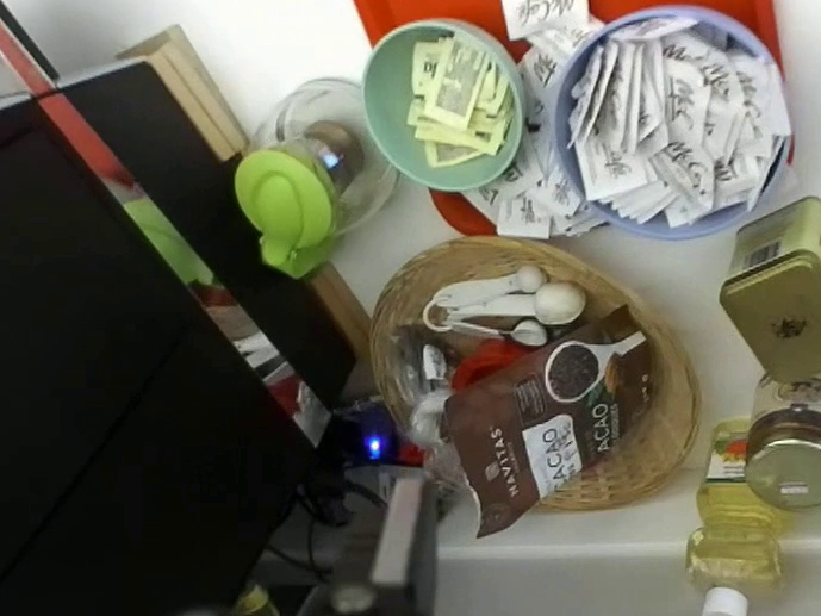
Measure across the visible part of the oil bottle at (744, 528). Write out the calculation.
Actual size ≈ 6.1 cm
Opposite edges: (702, 521), (781, 535)
Apparent size = sqrt((781 - 702)^2 + (535 - 521)^2) = 80 px
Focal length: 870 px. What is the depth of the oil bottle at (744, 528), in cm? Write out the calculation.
Depth = focal length * actual size / apparent size = 870 * 6.1 / 80 = 66.3 cm
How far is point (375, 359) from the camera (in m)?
0.81
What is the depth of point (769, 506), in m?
0.68
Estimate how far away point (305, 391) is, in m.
0.76
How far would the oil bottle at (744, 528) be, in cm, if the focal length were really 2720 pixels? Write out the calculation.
Depth = focal length * actual size / apparent size = 2720 * 6.1 / 80 = 207.4 cm
